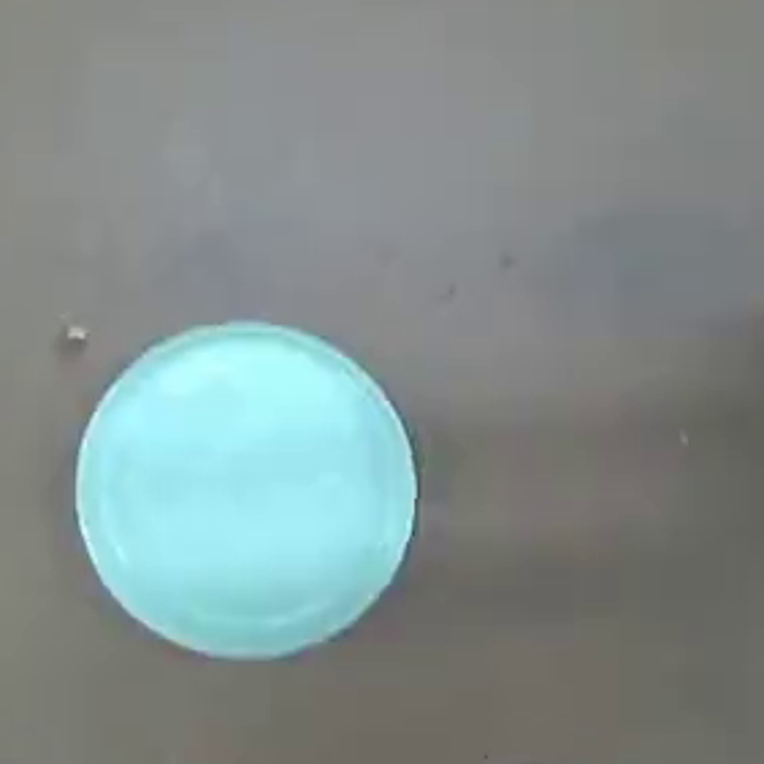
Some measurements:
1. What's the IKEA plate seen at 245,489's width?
Roughly 18.5 cm.
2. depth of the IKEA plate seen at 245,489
Roughly 58.6 cm.
